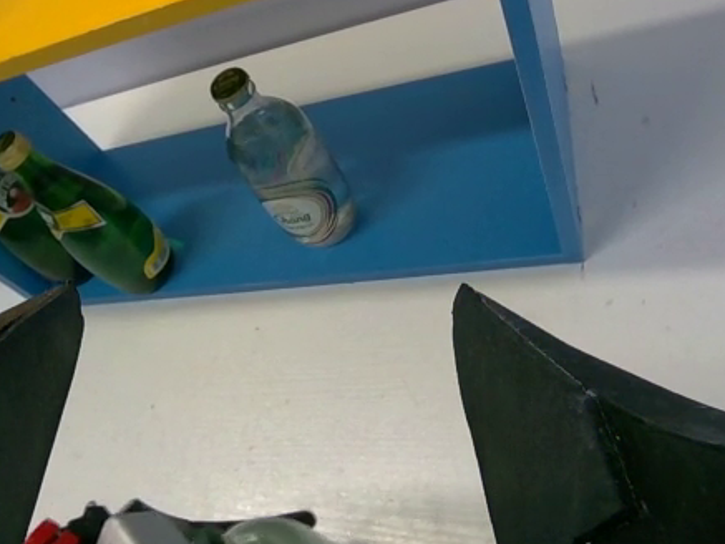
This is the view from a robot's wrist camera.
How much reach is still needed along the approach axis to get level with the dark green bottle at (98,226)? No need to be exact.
~0.25 meters
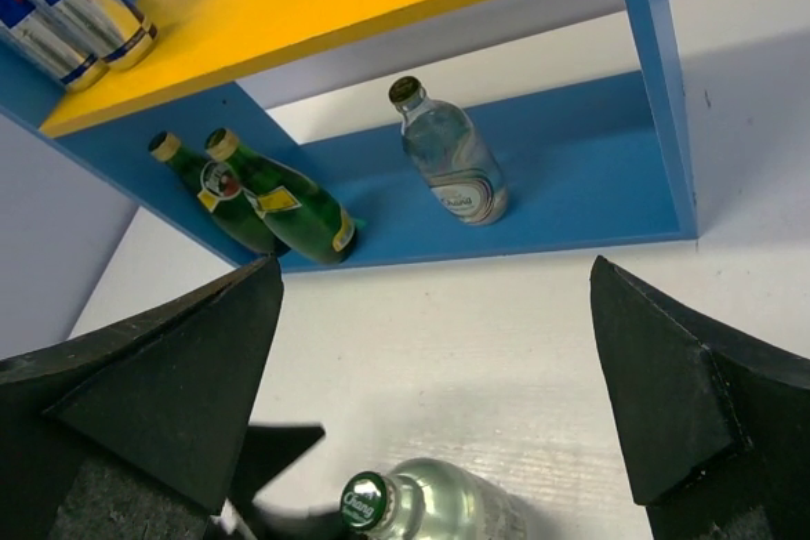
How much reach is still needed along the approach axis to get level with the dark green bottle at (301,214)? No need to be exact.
~0.25 meters
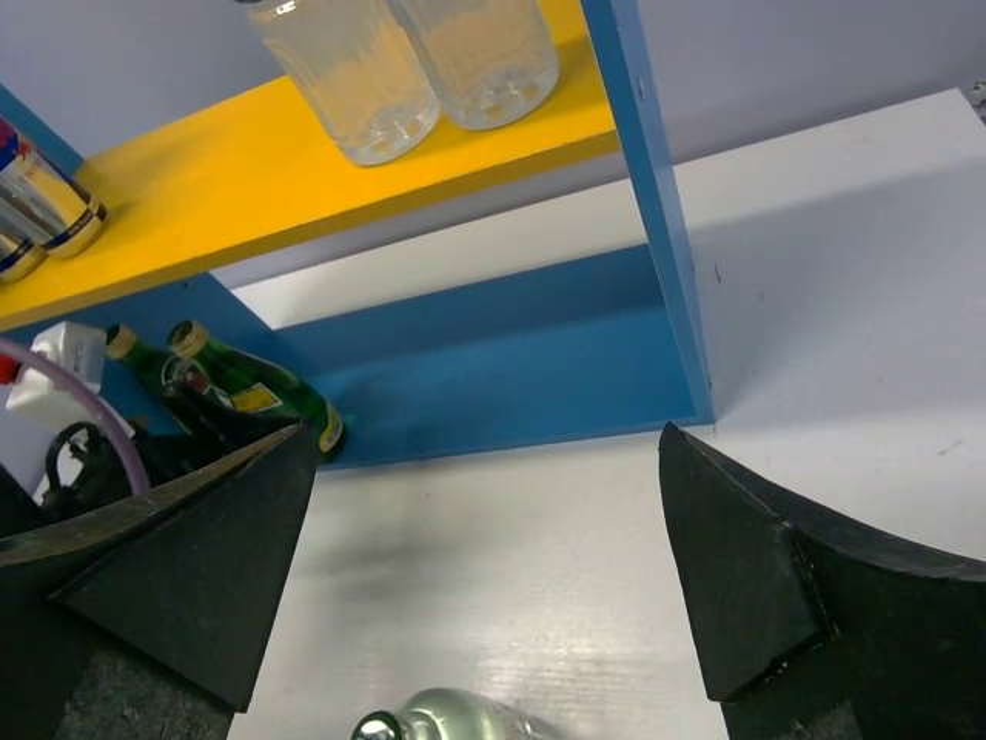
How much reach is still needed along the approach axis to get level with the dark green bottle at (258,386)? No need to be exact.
~0.22 meters
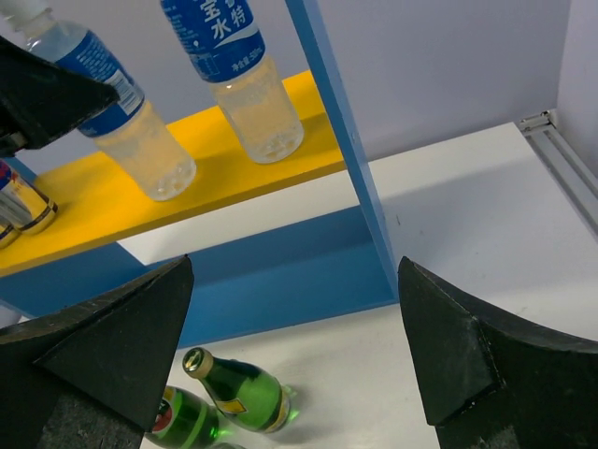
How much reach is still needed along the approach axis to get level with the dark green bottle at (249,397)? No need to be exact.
~0.03 meters
